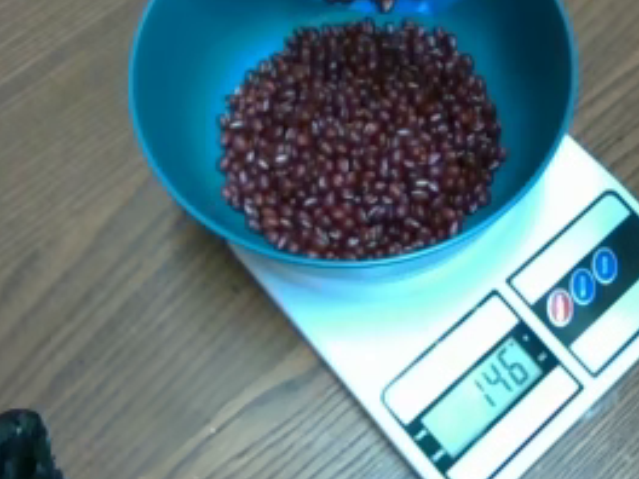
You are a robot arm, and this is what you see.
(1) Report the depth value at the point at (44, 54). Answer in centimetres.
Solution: 43.5
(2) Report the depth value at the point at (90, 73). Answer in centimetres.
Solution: 42.8
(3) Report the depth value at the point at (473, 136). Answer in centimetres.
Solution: 33.3
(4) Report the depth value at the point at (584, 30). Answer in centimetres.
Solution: 40.3
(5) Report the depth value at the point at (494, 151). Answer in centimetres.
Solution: 33.2
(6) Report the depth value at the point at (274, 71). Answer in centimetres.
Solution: 35.8
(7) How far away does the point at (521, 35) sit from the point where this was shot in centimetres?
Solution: 32.4
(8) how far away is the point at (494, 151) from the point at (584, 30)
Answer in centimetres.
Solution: 12.3
